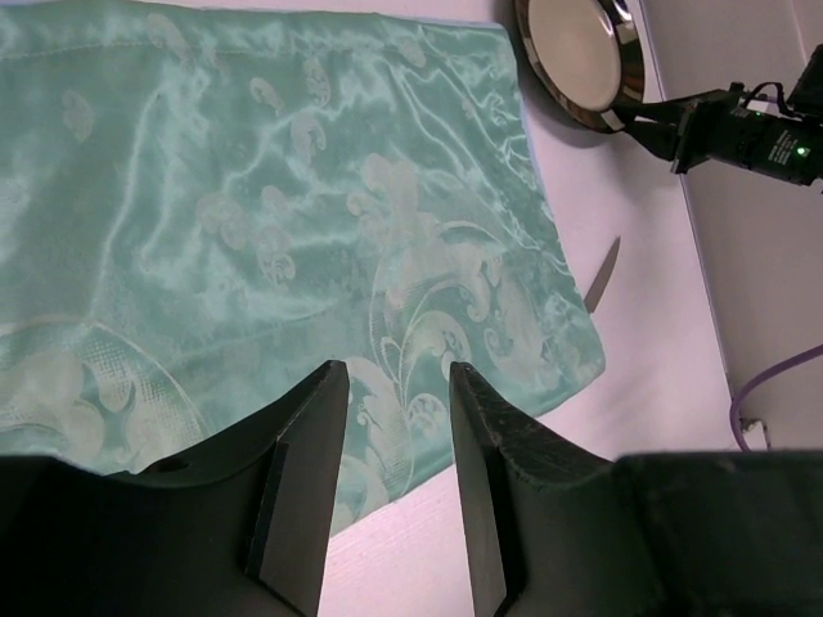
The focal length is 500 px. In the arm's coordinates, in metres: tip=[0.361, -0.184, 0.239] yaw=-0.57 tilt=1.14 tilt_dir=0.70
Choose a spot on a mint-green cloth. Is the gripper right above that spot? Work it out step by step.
Mint-green cloth: at (247, 198)
Going straight down, the gripper lands at: (225, 386)
Offset right in the picture ≈ 0.006 m
Offset up in the picture ≈ 0.128 m
Picture right, in the arm's axes = (cos(yaw), sin(yaw)) = (cos(-0.57), sin(-0.57)) = (0.842, -0.540)
Picture up, in the arm's axes = (-sin(yaw), cos(yaw)) = (0.540, 0.842)
Move = offset right · picture right + offset up · picture up = 0.006 · (0.842, -0.540) + 0.128 · (0.540, 0.842) = (0.074, 0.105) m
Goal = tip + move = (0.361, -0.184) + (0.074, 0.105) = (0.435, -0.079) m
Distance to move = √(0.074² + 0.105²) = 0.128 m
Lined up (within 0.02 m)? 0.128 ≥ 0.02, so no
